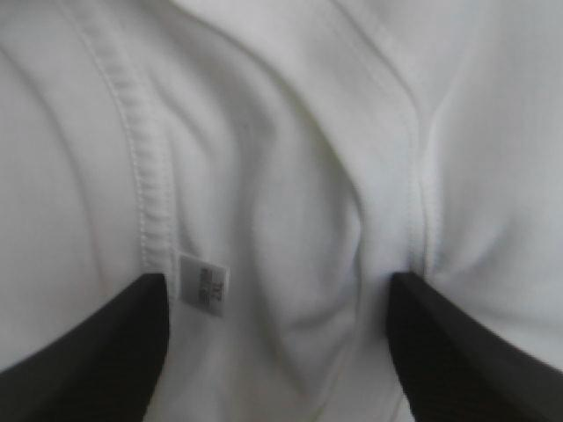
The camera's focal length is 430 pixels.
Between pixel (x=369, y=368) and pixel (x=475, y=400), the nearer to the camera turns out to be pixel (x=475, y=400).
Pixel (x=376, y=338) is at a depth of 12.3 cm.
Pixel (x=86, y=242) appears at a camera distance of 12.5 cm.
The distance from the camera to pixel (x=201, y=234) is 12.1 cm.
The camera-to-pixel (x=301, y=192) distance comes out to 11.4 cm.
